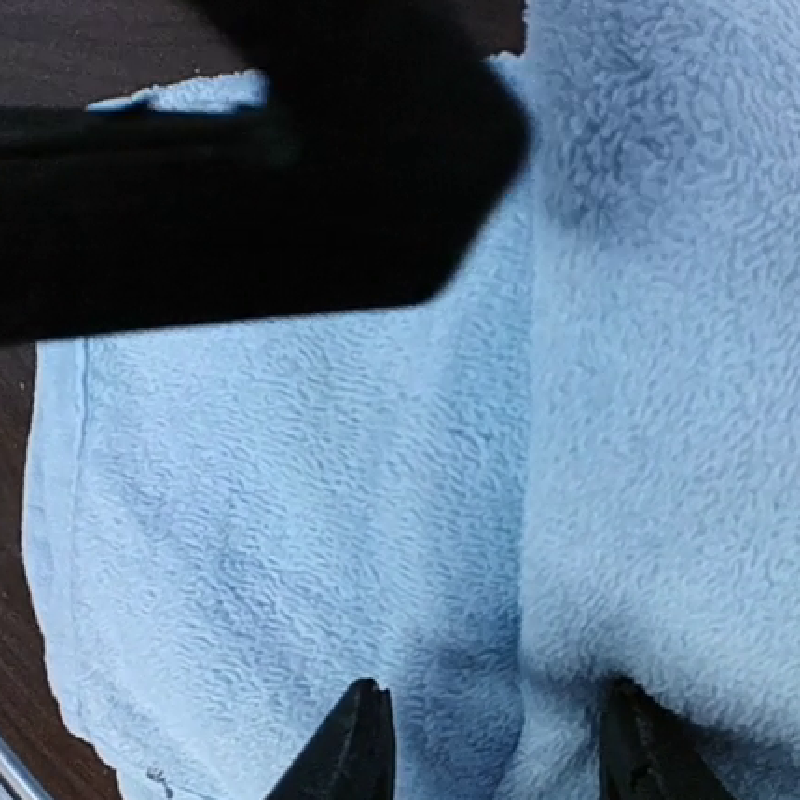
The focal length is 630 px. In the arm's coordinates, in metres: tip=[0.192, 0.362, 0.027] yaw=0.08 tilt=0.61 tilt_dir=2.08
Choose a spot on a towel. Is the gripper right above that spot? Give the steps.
Towel: pixel (685, 448)
Spot straight below the gripper: (496, 706)
Error right in the image ≈ 0.030 m
Error up in the image ≈ 0.042 m
Image right, in the arm's axes = (cos(yaw), sin(yaw)) = (cos(0.08), sin(0.08)) = (0.997, 0.080)
Image up, in the arm's axes = (-sin(yaw), cos(yaw)) = (-0.080, 0.997)
Move = error right · image right + error up · image up = 0.030 · (0.997, 0.080) + 0.042 · (-0.080, 0.997) = (0.027, 0.044) m
Goal = tip + move = (0.192, 0.362) + (0.027, 0.044) = (0.219, 0.406) m
Distance to move = √(0.027² + 0.044²) = 0.052 m
Lined up (within 0.02 m)? 0.052 ≥ 0.02, so no
